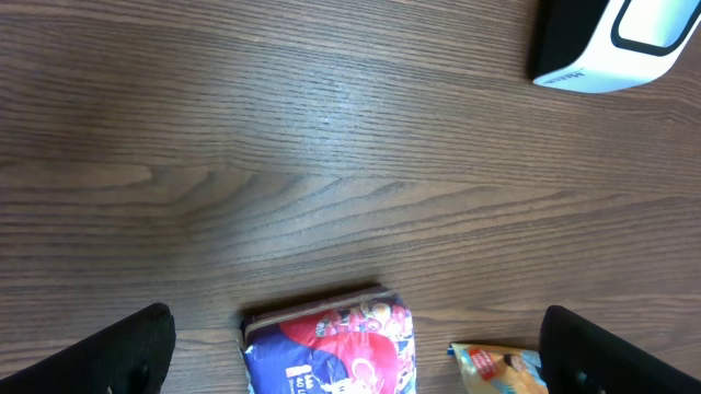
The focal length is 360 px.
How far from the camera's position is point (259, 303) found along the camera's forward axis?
28.0 cm

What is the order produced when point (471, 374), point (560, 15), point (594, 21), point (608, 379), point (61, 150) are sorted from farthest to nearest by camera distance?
point (471, 374), point (560, 15), point (594, 21), point (61, 150), point (608, 379)

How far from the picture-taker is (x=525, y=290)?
1.189ft

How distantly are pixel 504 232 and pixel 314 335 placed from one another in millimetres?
205

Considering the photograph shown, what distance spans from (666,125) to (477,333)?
0.975 ft

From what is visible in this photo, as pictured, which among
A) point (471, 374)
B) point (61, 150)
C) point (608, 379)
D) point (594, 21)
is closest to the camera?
point (608, 379)

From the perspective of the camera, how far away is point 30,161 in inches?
8.49

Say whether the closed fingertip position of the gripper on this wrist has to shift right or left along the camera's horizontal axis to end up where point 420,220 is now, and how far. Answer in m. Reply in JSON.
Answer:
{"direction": "right", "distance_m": 0.060}

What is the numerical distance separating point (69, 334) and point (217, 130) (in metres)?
0.174

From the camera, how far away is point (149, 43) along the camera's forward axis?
0.221 meters

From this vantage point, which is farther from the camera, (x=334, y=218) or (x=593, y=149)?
(x=593, y=149)

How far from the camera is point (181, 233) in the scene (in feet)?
0.824

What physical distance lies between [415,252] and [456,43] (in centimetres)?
17.6

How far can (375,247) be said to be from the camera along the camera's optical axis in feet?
0.983

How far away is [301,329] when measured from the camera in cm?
24.3

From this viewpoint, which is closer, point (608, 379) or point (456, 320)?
point (608, 379)

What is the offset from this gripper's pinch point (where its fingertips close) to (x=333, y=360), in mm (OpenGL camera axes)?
(-11, -77, -145)

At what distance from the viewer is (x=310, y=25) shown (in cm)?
24.6

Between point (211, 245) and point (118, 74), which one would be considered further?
point (211, 245)

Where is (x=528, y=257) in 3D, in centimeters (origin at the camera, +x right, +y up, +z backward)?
(17.7, -6.0, -35.4)

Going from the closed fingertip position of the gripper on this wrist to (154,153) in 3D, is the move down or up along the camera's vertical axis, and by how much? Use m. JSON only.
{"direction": "up", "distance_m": 0.063}

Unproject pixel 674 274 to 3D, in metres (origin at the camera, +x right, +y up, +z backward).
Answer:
(0.395, -0.094, -0.432)

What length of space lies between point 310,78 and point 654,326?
0.516 meters

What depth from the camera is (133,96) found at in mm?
224

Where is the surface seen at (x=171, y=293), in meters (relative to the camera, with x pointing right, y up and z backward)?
(-0.131, -0.070, -0.258)

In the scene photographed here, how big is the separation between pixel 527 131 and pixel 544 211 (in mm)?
84

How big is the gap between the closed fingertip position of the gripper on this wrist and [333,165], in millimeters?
188
